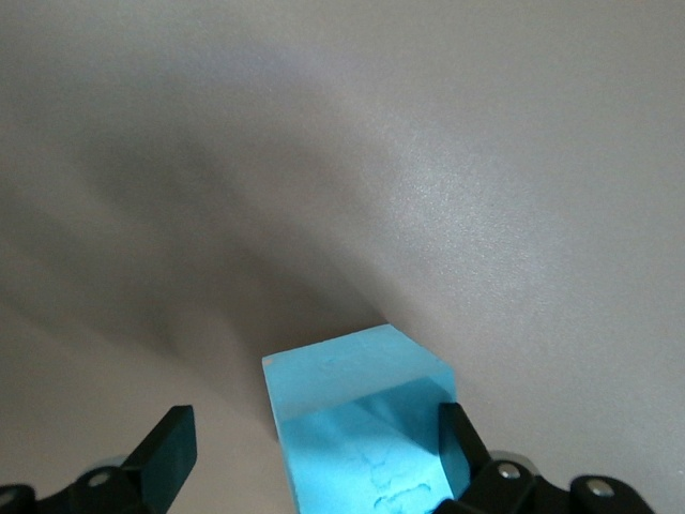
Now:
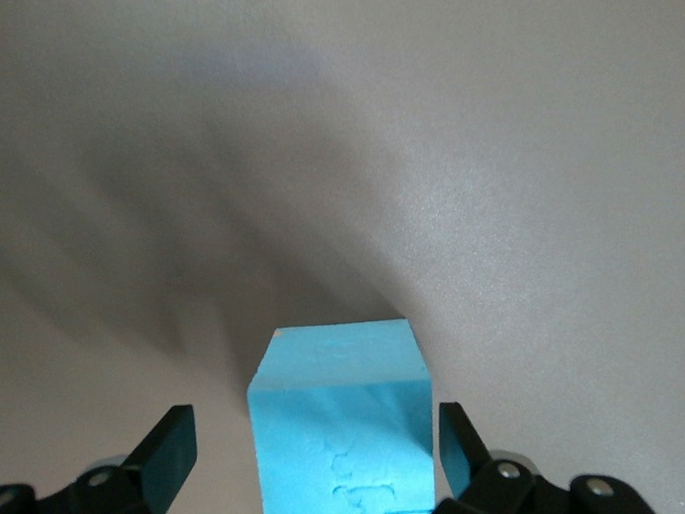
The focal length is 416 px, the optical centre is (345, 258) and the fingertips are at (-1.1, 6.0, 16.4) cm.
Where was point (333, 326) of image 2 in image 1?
[320, 343]
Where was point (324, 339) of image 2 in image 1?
[321, 357]
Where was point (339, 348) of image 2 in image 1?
[343, 362]
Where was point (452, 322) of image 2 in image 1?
[446, 323]
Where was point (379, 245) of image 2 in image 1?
[371, 250]
